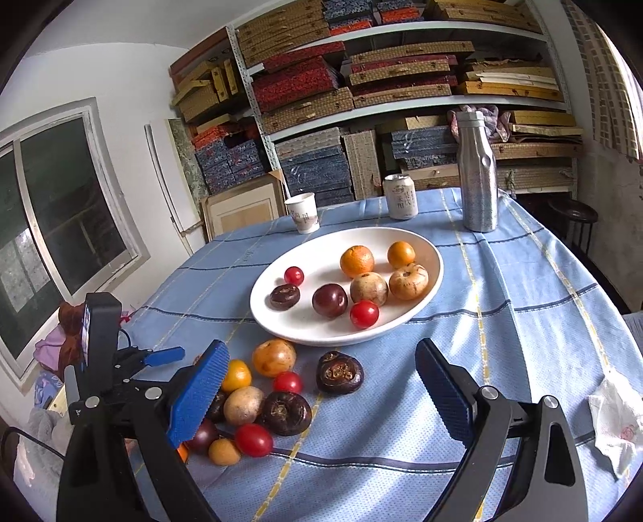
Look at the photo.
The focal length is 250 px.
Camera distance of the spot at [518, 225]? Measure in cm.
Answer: roughly 34 cm
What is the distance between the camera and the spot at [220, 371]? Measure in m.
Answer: roughly 0.10 m
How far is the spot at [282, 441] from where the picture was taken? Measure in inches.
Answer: roughly 7 in
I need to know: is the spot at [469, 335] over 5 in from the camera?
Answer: yes
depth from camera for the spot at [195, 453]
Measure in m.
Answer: roughly 0.17 m
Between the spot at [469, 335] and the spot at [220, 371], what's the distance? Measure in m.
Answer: roughly 0.22 m
